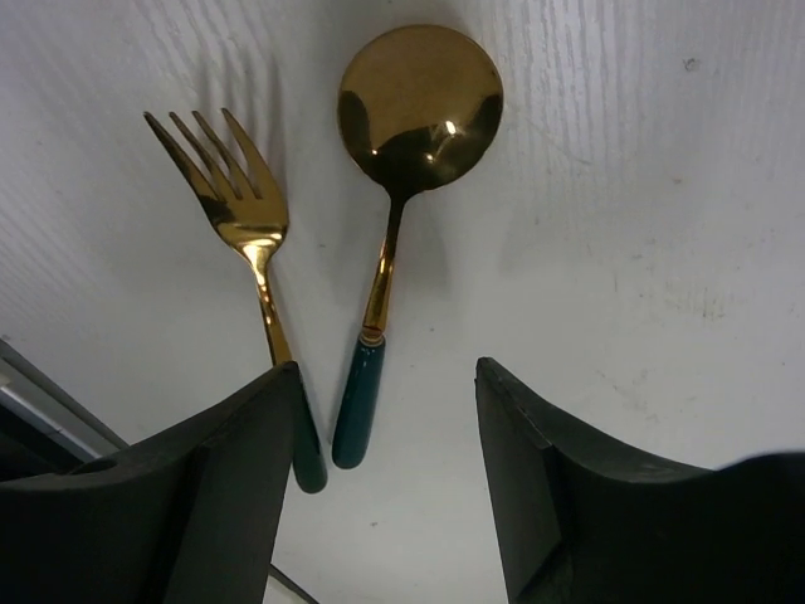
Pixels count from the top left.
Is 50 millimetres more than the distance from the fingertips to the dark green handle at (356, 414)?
No
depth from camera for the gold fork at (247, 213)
145 millimetres
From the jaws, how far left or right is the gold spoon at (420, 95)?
Right 9 millimetres
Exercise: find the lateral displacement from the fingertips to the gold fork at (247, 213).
Left 41 millimetres
